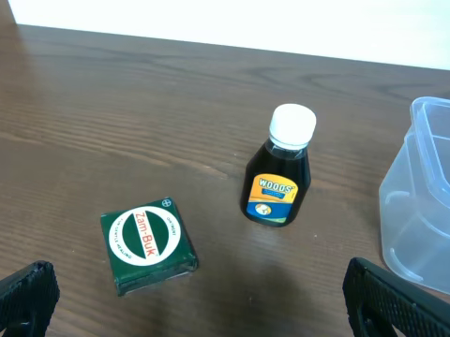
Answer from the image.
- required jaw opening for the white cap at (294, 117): 1.2 inches
